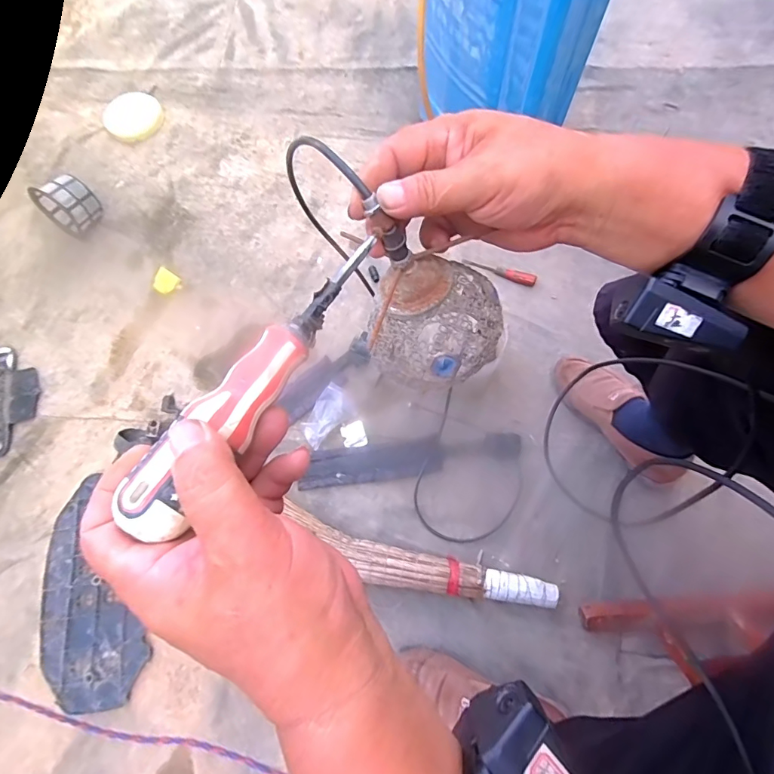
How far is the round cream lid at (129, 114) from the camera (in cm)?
105.2
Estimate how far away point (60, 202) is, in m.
0.87
